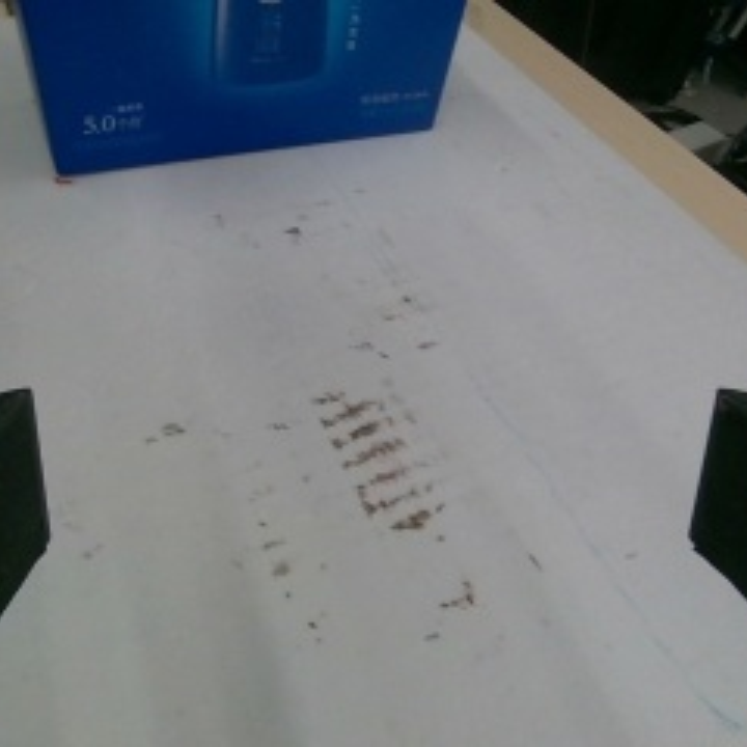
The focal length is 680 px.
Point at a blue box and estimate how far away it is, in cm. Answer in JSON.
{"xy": [172, 79], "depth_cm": 36.8}
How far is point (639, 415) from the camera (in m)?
0.306
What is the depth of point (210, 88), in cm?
37.9
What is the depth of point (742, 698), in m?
0.227
